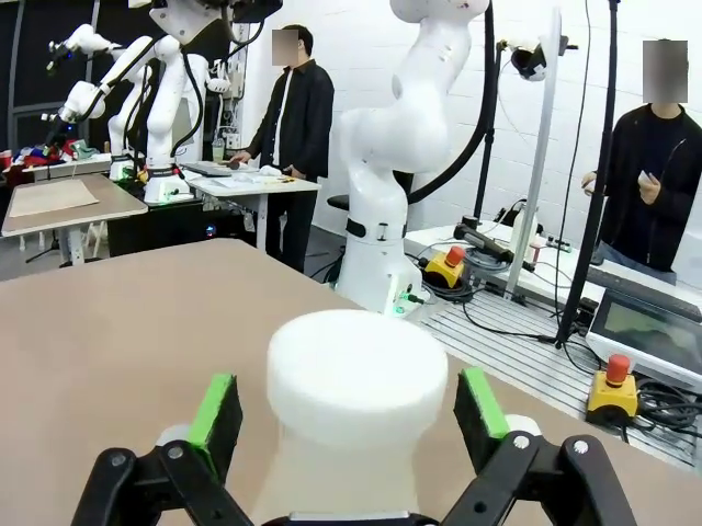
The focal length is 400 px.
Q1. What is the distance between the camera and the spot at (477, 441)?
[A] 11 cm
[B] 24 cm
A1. [A]

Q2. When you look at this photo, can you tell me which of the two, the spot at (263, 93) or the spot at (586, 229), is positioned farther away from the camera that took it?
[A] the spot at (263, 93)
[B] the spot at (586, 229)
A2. [A]

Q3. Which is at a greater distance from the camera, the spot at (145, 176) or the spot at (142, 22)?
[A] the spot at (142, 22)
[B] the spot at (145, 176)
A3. [A]

